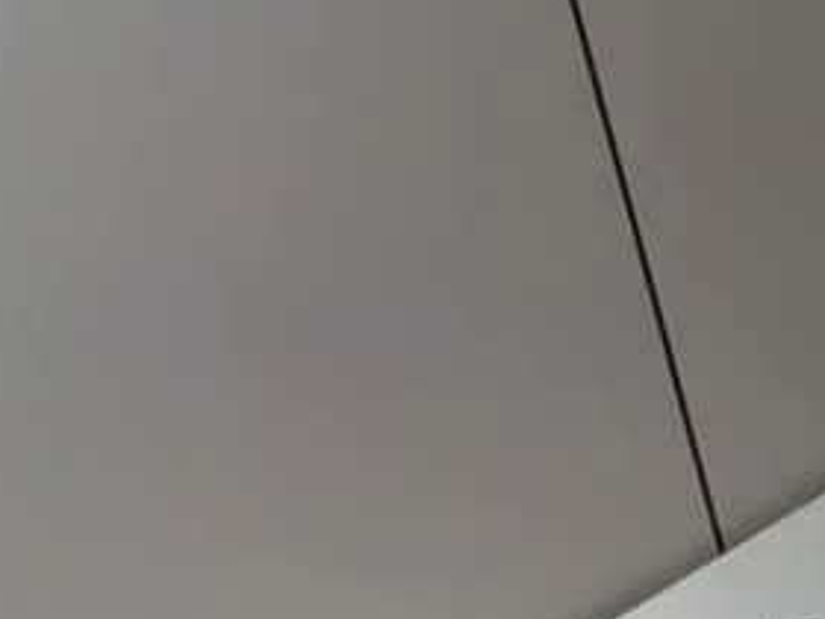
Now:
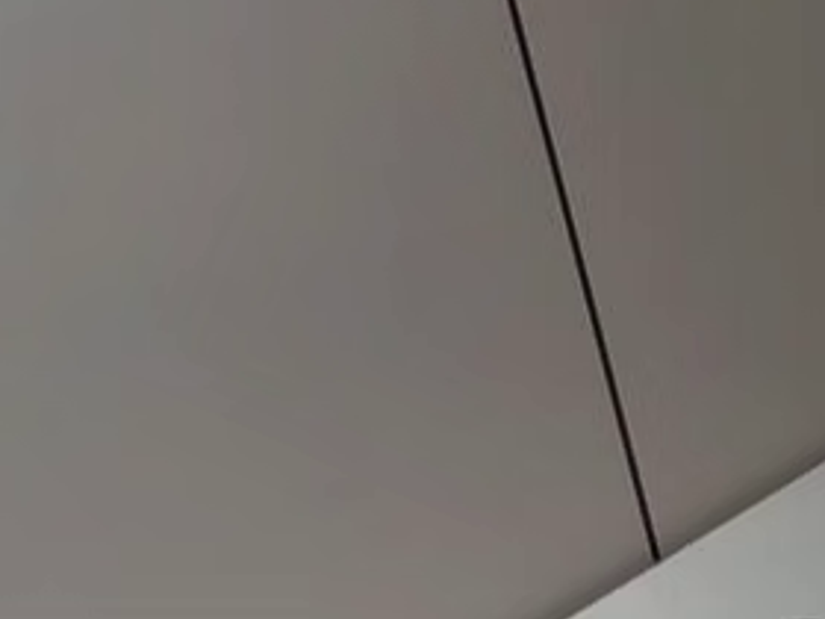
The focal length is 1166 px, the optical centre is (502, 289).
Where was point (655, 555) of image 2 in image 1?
[720, 547]
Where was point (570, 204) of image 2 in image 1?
[629, 202]
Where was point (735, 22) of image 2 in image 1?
[788, 23]
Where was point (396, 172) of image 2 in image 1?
[461, 171]
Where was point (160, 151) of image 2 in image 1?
[238, 152]
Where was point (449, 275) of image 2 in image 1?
[513, 271]
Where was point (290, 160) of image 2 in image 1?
[360, 160]
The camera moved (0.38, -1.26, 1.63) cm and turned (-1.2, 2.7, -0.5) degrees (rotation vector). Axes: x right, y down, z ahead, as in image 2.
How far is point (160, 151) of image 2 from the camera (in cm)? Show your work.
Match in image 1: (238, 152)
Lens distortion: small
Without the rotation = (238, 152) rotated by (1.2, -2.7, 0.5) degrees = (180, 123)
Parallax in y = 123 - 151 = -28 px
Pixels from centre = 123 - 289 = -166 px
Depth = (focal length * move down - pixels from centre * move ahead) / parallax = (1166 * (-1.26) - (-166) * 1.63) / (-28) = (-1469.16 - (-270.58)) / (-28) = -1198.58 / (-28) = 42.8 cm
